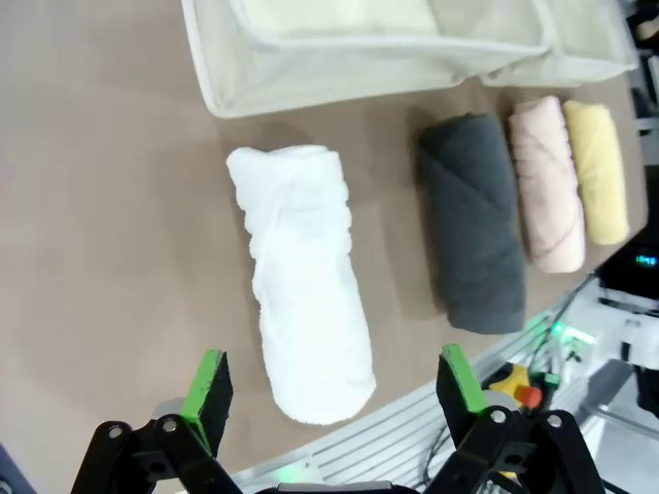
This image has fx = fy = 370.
the white towel, width

7.5 cm

From the camera, how far is the white towel?

25.3 cm

